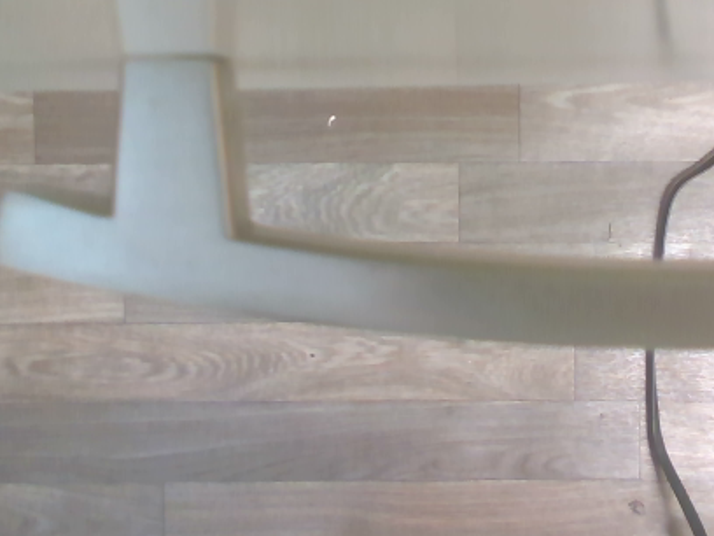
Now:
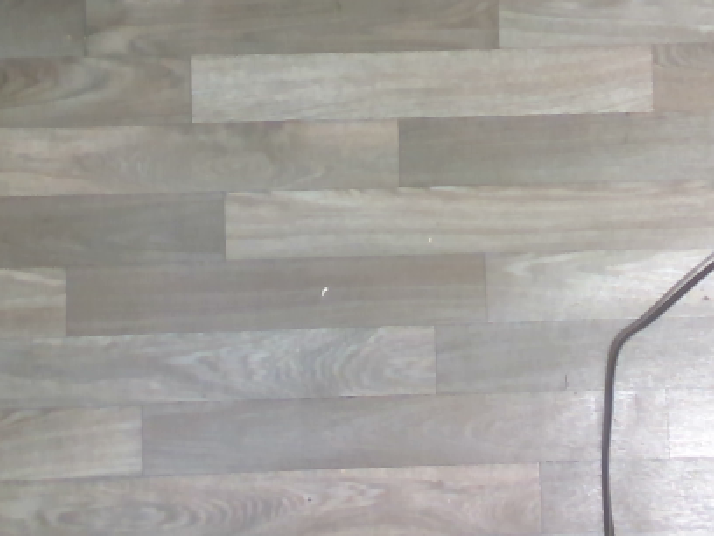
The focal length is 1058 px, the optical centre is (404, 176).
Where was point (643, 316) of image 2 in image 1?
[702, 159]
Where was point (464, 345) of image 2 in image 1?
[492, 188]
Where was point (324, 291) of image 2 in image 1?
[331, 120]
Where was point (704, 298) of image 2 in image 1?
out of view
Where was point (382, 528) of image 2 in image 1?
[393, 388]
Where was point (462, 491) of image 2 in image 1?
[485, 351]
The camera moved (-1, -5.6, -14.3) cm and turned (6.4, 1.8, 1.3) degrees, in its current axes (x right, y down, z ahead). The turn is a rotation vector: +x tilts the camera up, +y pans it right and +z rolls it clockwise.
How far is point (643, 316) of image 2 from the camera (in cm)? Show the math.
In image 1: (702, 159)
Lens distortion: small
Without the rotation = (702, 159) rotated by (-6.4, -1.8, -1.3) degrees = (668, 271)
Disparity in y = 271 - 316 = -45 px
Pixels from centre = 271 - 176 = 95 px
Depth = (focal length * move down - pixels from centre * move ahead) / disparity = (1058 * (-5.6) - 95 * (-14.3)) / (-45) = (-5924.8 - (-1358.5)) / (-45) = -4566.3 / (-45) = 101.5 cm
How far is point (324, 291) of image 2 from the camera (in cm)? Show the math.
In image 1: (331, 120)
Lens distortion: small
Without the rotation = (331, 120) rotated by (-6.4, -1.8, -1.3) degrees = (298, 240)
Disparity in y = 240 - 291 = -51 px
Pixels from centre = 240 - 176 = 64 px
Depth = (focal length * move down - pixels from centre * move ahead) / disparity = (1058 * (-5.6) - 64 * (-14.3)) / (-51) = (-5924.8 - (-915.2)) / (-51) = -5009.6 / (-51) = 98.2 cm
